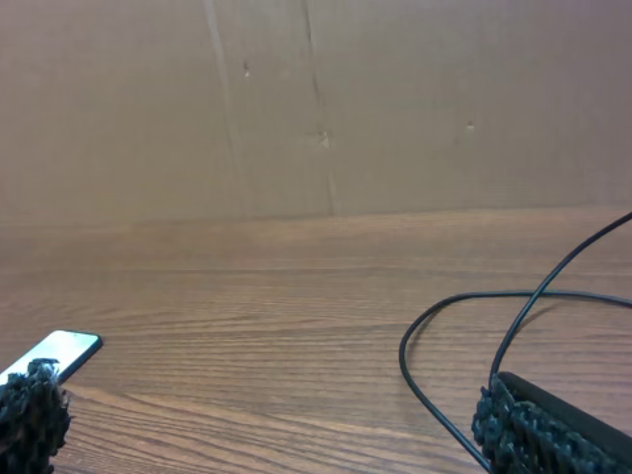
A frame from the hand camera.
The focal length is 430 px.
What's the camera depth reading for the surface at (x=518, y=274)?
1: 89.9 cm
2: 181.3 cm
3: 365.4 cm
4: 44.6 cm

4: 44.6 cm

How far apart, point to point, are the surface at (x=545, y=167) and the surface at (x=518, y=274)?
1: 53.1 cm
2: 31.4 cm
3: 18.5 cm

3: 18.5 cm

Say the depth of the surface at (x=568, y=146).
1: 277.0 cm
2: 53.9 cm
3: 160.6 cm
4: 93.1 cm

2: 53.9 cm

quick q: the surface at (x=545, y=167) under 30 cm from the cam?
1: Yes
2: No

2: No

